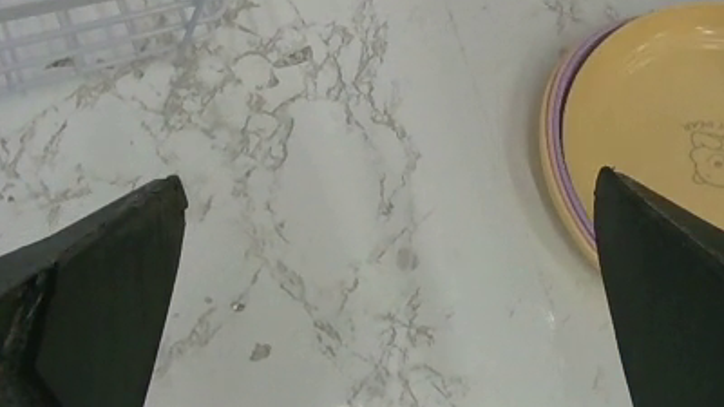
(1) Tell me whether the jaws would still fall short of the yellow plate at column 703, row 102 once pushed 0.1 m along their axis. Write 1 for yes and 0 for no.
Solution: 1
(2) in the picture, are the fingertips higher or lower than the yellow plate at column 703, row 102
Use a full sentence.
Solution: The fingertips are lower in the picture.
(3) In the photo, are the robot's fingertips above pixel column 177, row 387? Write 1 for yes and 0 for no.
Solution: 1.
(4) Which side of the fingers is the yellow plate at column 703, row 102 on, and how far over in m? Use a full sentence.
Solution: For the fingers to line up with the yellow plate at column 703, row 102, the hand should shift 0.205 m to the right.
